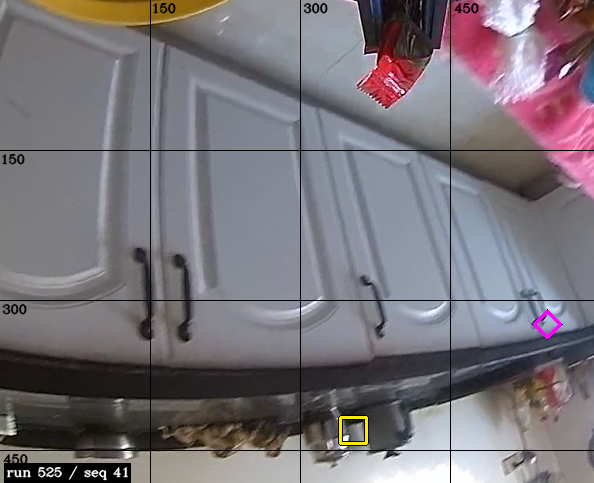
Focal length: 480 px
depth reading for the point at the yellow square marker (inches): 57
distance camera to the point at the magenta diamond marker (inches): 56
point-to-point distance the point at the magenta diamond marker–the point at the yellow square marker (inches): 28
